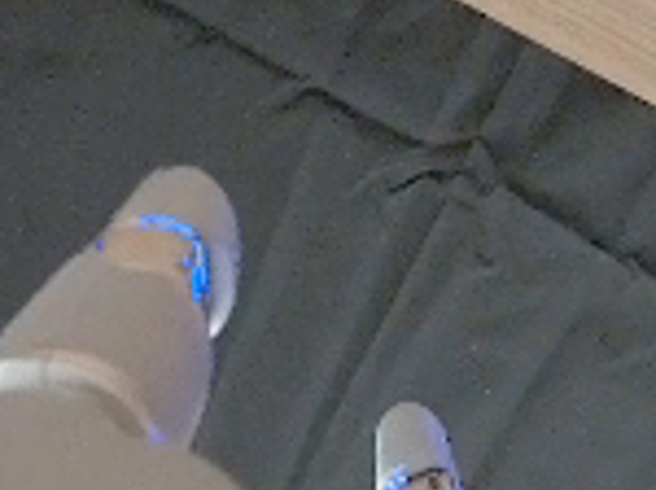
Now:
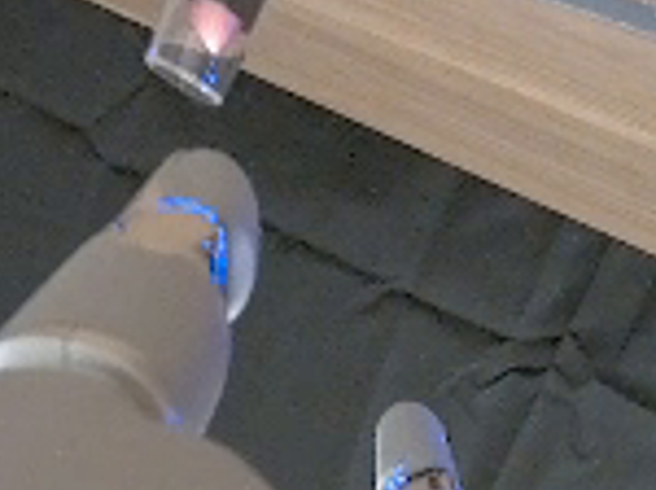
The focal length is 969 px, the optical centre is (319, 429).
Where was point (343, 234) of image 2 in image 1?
[263, 28]
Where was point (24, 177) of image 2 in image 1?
out of view
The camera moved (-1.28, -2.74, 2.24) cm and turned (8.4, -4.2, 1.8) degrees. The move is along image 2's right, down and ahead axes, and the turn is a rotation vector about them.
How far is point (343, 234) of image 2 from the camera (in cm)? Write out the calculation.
Match in image 1: (263, 28)
Lens distortion: small, but non-square pixels can throw off triangulation
Depth by eye ≈ 66.2 cm
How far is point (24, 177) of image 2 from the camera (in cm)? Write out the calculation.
Match in image 1: out of view, so can't triangulate
Depth by eye ≈ 80.1 cm
